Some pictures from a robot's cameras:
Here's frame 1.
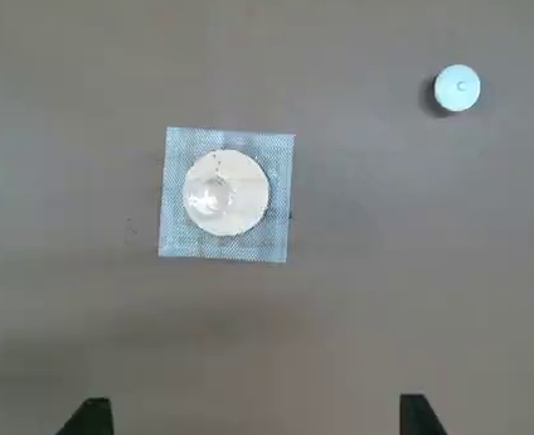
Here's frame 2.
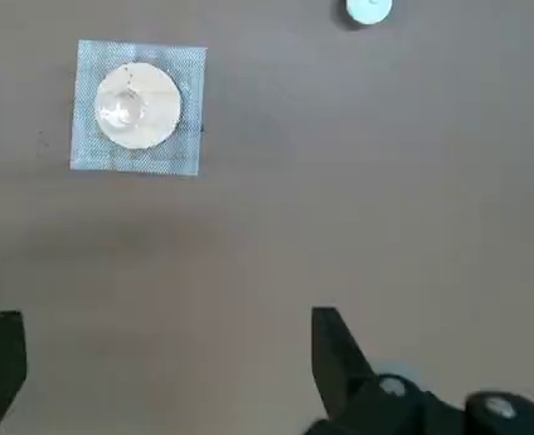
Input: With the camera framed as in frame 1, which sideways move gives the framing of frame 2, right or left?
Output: Right
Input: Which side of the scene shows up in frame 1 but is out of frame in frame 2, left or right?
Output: Left
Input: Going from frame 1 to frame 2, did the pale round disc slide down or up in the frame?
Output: Up
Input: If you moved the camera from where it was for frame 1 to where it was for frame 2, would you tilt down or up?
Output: Down
